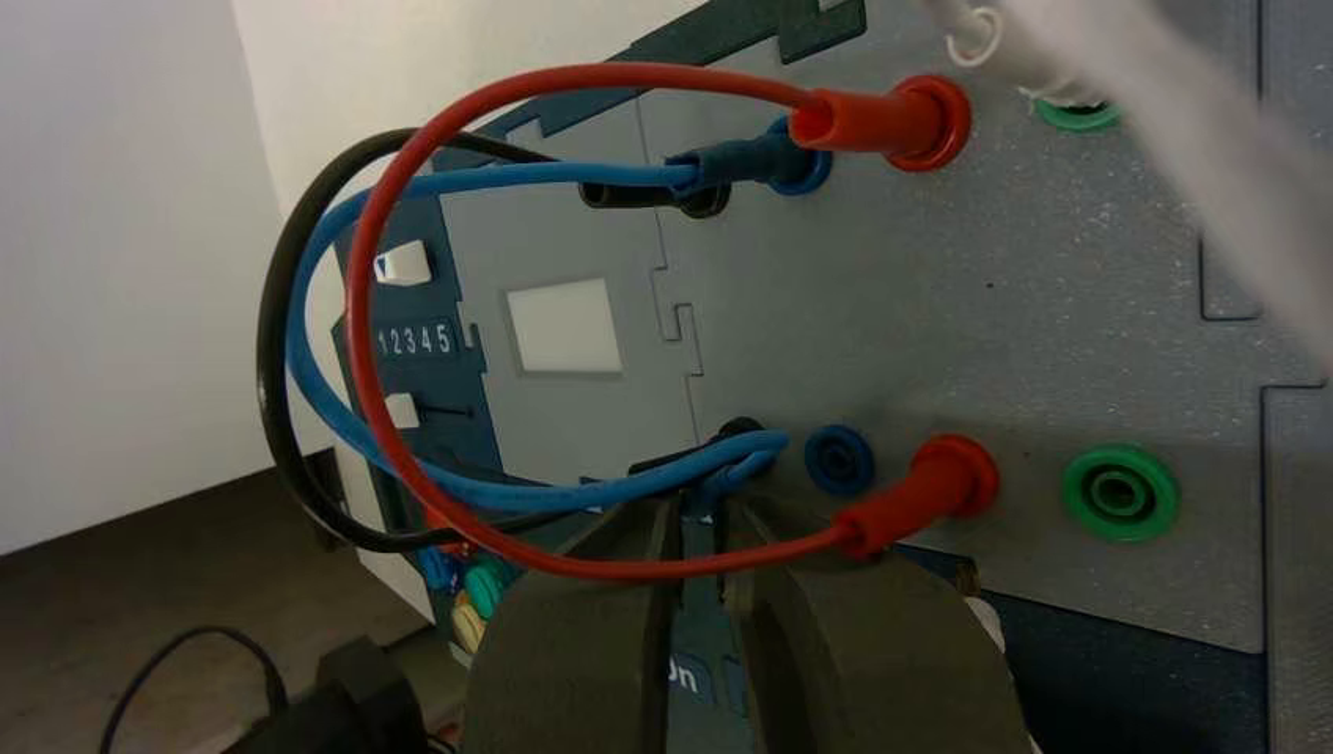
Of the empty blue socket and the grey socket panel, the camera is farther from the empty blue socket.
The 3D distance between the grey socket panel located at (x=1006, y=289) and the empty blue socket located at (x=840, y=459) comes to 1.7 inches.
The empty blue socket has a width of 0.5 inches.
